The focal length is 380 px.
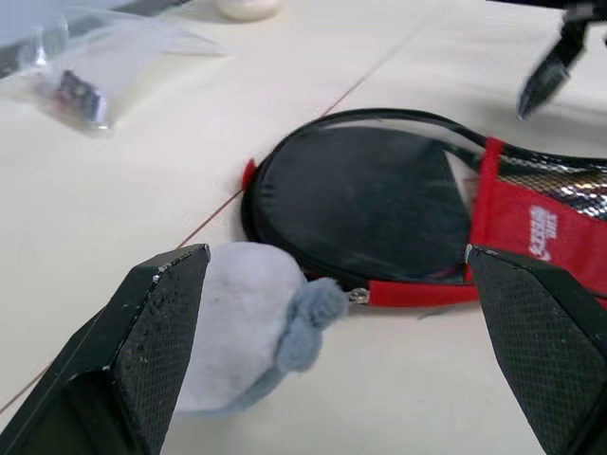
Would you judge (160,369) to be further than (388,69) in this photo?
No

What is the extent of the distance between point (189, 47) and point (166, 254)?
0.437 metres

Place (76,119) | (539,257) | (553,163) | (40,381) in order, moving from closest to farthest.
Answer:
1. (40,381)
2. (539,257)
3. (553,163)
4. (76,119)

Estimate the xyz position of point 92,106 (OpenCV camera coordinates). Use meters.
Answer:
(-0.194, -0.115, 0.342)

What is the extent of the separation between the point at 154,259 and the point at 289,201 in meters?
0.180

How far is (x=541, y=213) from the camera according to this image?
23.5cm

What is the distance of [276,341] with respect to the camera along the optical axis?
0.460 ft

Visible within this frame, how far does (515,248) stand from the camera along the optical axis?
8.63 inches

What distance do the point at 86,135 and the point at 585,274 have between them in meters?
0.403

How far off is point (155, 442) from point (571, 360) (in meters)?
0.074

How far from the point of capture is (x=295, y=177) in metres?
0.275

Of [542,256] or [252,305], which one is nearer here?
[252,305]

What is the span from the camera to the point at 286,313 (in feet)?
0.482

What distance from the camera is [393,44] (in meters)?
0.466

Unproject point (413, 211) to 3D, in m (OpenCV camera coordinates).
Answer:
(0.075, -0.012, 0.250)

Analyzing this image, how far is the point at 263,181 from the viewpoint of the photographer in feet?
0.894

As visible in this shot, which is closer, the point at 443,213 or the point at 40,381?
the point at 40,381

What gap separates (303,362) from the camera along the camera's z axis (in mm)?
137

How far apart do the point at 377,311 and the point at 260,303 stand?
3.40 inches

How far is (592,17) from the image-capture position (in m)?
0.257

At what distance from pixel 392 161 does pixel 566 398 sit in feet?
0.783

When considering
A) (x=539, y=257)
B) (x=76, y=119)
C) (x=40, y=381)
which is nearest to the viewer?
(x=40, y=381)

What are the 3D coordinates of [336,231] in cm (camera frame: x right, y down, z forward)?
(2.2, 0.1, 24.0)
